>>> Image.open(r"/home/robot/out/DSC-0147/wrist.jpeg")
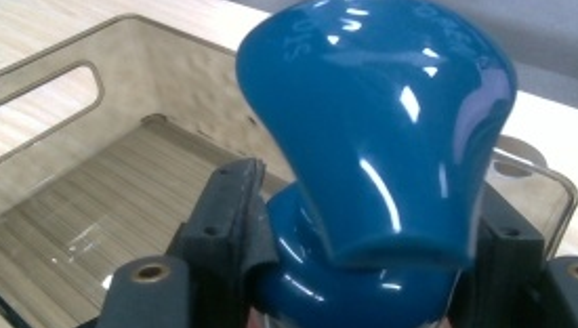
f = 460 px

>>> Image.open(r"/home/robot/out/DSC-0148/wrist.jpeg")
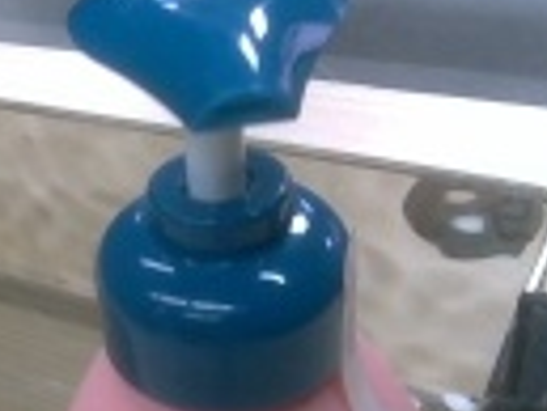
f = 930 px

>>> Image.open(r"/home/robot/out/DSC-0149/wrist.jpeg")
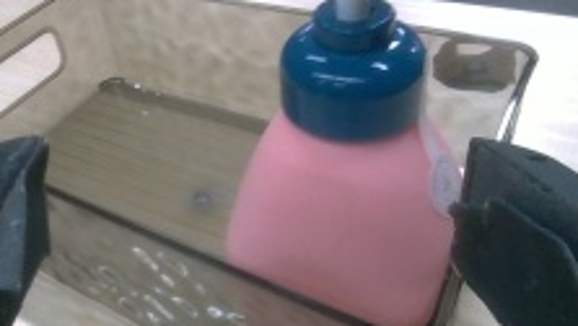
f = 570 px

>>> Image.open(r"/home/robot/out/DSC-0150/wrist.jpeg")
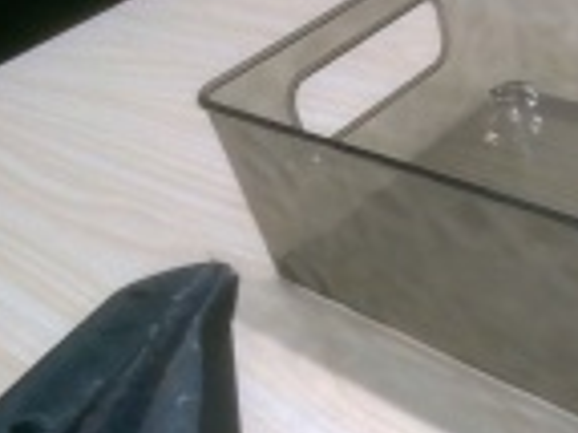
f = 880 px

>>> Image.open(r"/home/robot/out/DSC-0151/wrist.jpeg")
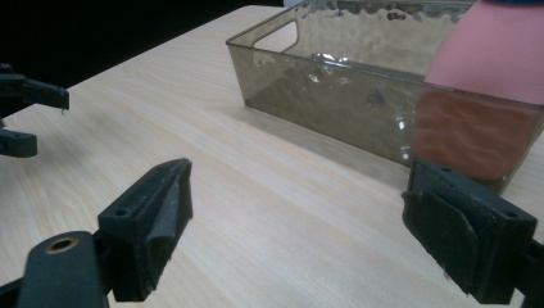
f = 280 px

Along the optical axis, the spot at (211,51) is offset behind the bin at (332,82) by 26.9 cm.
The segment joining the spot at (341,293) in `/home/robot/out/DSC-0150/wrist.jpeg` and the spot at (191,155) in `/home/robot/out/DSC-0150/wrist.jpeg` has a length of 15.4 cm.
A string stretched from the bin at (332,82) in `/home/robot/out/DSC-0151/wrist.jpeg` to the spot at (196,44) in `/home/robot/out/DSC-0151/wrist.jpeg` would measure 39.5 cm.
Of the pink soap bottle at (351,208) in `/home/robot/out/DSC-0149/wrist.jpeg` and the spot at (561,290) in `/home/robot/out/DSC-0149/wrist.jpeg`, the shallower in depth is the spot at (561,290) in `/home/robot/out/DSC-0149/wrist.jpeg`.
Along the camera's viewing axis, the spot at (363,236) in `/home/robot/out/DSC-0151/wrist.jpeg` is 18.5 cm out.
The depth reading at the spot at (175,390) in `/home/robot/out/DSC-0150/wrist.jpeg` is 8.7 cm.
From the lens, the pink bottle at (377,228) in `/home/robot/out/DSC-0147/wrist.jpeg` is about 5.8 cm away.
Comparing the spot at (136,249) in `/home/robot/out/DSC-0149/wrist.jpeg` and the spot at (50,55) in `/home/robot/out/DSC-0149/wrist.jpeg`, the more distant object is the spot at (50,55) in `/home/robot/out/DSC-0149/wrist.jpeg`.
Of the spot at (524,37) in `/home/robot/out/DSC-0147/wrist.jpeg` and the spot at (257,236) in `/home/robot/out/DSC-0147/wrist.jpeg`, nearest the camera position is the spot at (257,236) in `/home/robot/out/DSC-0147/wrist.jpeg`.
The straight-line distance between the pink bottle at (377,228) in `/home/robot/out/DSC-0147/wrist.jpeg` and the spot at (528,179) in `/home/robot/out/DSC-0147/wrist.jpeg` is 14.8 cm.
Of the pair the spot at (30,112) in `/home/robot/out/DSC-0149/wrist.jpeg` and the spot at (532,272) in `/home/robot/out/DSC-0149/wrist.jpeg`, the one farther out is the spot at (30,112) in `/home/robot/out/DSC-0149/wrist.jpeg`.
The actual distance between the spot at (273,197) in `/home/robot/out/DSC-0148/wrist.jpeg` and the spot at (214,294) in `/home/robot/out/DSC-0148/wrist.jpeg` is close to 1.5 cm.
